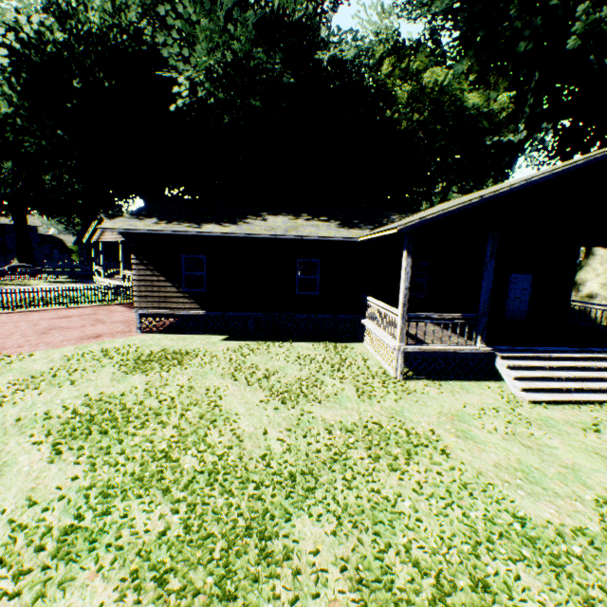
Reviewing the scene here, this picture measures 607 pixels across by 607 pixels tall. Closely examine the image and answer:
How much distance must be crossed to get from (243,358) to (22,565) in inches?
296

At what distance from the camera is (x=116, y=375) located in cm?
895

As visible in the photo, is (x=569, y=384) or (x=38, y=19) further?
(x=38, y=19)

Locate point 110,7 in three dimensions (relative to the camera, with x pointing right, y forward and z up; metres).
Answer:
(-8.79, 13.82, 13.50)

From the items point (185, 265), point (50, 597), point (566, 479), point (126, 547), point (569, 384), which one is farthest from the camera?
point (185, 265)

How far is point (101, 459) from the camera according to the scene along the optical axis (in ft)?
17.3

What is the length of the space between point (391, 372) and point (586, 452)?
475 cm

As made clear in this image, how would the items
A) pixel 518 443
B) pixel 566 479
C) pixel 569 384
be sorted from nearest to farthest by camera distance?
pixel 566 479, pixel 518 443, pixel 569 384

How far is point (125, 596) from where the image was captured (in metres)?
3.18

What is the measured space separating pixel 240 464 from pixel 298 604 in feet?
7.87

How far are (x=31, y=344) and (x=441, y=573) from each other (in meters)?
14.3

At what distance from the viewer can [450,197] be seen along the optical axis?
60.1 metres

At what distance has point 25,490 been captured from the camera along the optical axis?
4.54m

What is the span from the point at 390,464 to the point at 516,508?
185 cm

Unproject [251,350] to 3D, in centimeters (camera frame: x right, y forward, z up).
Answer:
(-199, 1171, -181)

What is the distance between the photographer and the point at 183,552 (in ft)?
12.0

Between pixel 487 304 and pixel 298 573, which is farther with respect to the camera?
pixel 487 304

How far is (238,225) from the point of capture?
508 inches

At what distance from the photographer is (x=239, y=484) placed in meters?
4.79

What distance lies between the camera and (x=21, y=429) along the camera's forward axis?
6.08 m

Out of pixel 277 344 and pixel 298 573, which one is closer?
pixel 298 573

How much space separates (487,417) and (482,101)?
70.8ft

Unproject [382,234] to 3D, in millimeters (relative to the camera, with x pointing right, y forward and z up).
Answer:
(2397, 9188, 2082)
